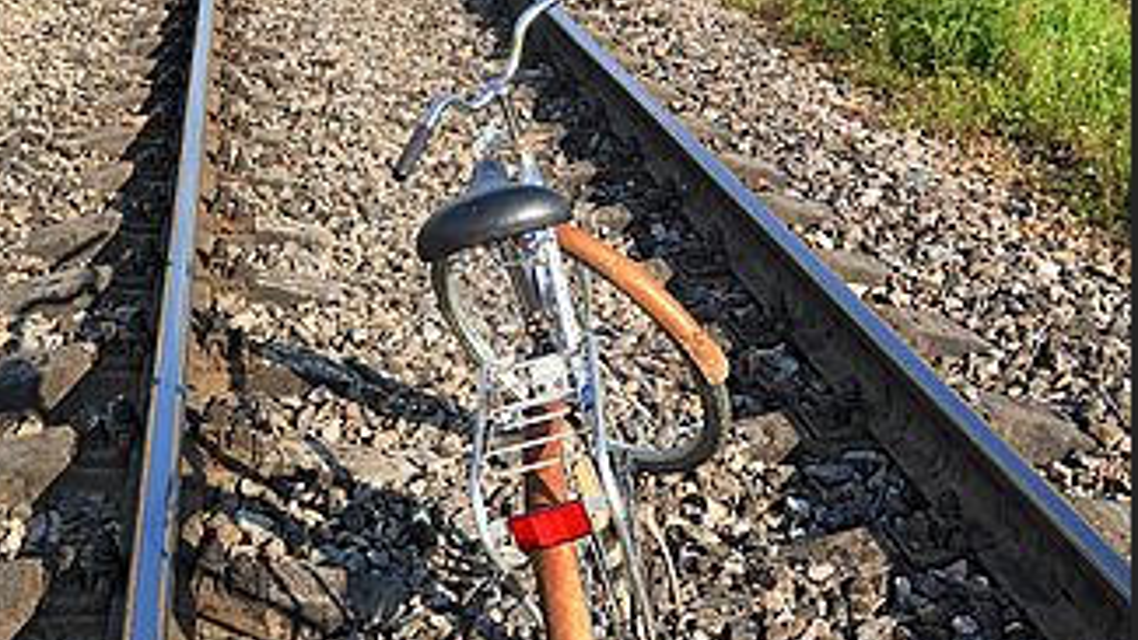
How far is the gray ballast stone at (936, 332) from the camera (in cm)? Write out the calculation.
Edges: (874, 305), (979, 353)
Actual size ≈ 33.8 cm
Size in the image = √((979 − 874)² + (353 − 305)²) = 115 px
Focal length ≈ 1750 px
Distance from the camera = focal length × actual size / size in the image = 1750 × 33.8 / 115 = 514.3 cm
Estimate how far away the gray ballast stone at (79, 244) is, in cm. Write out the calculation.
Edges: (24, 259), (122, 219)
Actual size ≈ 36.5 cm
Size in the image = √((122 − 24)² + (259 − 219)²) = 106 px
Distance from the camera = focal length × actual size / size in the image = 1750 × 36.5 / 106 = 602.6 cm
